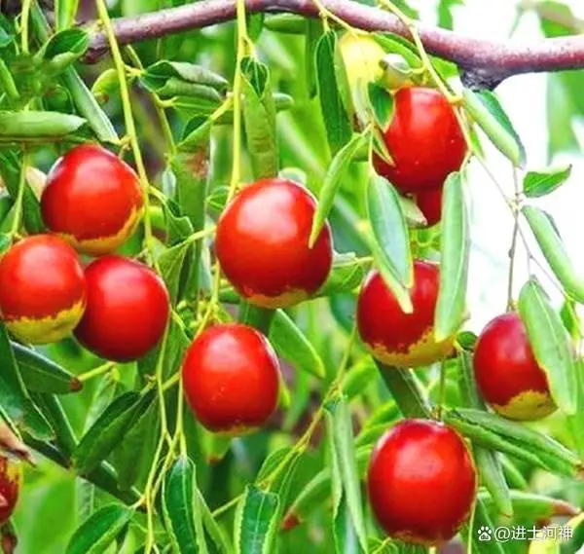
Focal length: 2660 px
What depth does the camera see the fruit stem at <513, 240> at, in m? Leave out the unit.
0.706

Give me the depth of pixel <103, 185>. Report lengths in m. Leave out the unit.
0.721

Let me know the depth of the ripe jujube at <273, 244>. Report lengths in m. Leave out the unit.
0.696

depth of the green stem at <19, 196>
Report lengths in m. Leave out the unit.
0.728

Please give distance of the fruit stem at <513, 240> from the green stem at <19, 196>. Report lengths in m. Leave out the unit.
0.135

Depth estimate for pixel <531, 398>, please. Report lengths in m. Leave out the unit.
0.719

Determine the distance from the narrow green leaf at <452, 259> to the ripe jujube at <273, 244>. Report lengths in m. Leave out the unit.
0.049

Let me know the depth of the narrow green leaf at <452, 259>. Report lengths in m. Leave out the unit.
0.678

